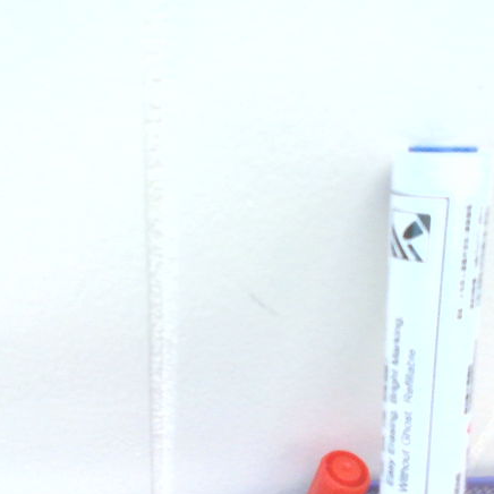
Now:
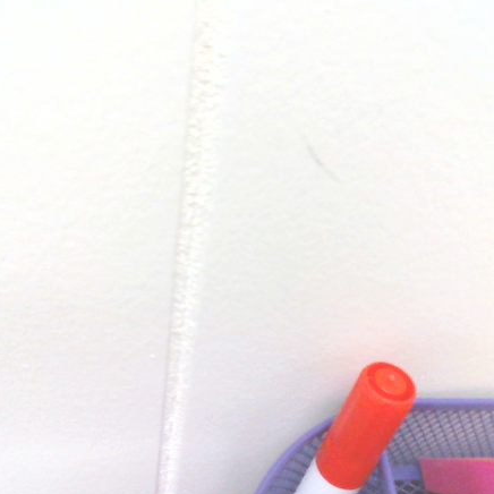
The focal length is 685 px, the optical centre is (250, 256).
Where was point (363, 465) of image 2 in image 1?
out of view
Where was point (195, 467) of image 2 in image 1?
out of view
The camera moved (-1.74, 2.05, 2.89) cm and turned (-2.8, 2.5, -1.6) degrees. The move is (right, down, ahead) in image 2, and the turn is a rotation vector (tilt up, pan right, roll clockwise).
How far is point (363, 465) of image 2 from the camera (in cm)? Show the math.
Same point in image 1: out of view, so can't triangulate
Depth by eye ≈ 17.4 cm
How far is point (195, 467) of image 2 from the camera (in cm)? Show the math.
Same point in image 1: out of view, so can't triangulate
Depth by eye ≈ 20.3 cm
